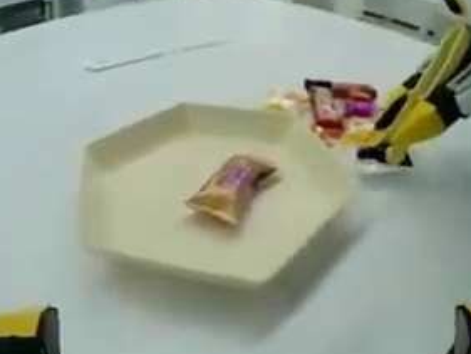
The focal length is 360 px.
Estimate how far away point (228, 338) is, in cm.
18.5
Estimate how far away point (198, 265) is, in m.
0.22
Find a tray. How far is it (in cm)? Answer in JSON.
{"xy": [143, 171], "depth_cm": 30.1}
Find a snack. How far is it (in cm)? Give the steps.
Pixel: (228, 193)
Edge pixels: (214, 173), (252, 201)
Apparent size = √((252 − 214)² + (201 − 173)²) = 47 px
Actual size ≈ 3.6 cm
Distance from the camera = focal length × actual size ÷ apparent size = 360 × 3.6 ÷ 47 = 27.6 cm
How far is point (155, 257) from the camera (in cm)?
22.4
